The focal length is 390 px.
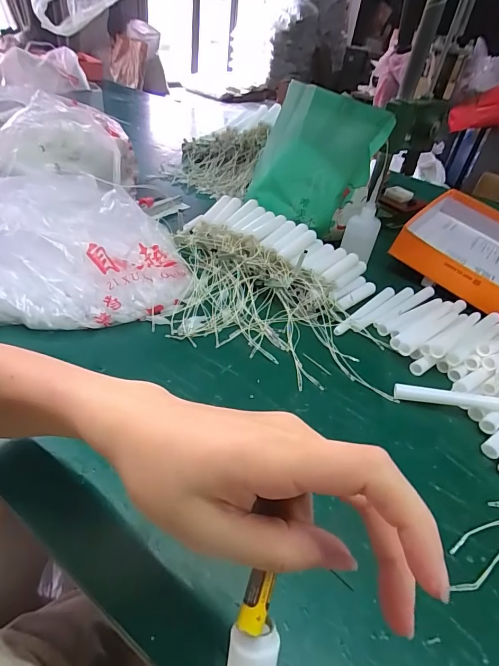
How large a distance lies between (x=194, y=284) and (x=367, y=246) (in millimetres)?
306

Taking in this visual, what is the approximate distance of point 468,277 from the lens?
0.573m

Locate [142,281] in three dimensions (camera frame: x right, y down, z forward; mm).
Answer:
(-142, -68, 515)

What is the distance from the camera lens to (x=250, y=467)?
0.136m

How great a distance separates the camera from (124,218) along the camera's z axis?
522 mm

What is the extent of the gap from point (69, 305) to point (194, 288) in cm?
16.0

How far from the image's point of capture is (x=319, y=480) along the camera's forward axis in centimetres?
12.9

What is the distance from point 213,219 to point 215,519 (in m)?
0.535

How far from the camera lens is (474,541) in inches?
12.77

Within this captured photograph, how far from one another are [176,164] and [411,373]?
80.2 cm

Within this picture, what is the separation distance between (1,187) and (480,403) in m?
0.653

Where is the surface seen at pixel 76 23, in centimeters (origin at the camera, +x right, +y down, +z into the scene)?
(-23.9, -42.5, 53.2)

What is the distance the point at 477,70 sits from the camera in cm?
184.0

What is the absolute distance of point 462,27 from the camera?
0.581 metres

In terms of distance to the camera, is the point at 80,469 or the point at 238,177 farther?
the point at 238,177

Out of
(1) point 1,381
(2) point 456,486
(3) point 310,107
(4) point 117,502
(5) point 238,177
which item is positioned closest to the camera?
(1) point 1,381

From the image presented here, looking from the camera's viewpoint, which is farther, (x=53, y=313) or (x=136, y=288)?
(x=136, y=288)

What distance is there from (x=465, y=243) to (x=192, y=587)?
29.38 inches

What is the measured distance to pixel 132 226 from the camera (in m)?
0.531

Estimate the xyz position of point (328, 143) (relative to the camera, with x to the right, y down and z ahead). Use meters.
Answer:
(0.117, -0.281, 0.577)

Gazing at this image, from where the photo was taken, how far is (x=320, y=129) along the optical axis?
56.4 centimetres

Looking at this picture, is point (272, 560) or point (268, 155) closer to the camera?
point (272, 560)

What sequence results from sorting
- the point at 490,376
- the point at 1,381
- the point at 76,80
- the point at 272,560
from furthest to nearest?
the point at 76,80 > the point at 490,376 > the point at 1,381 > the point at 272,560
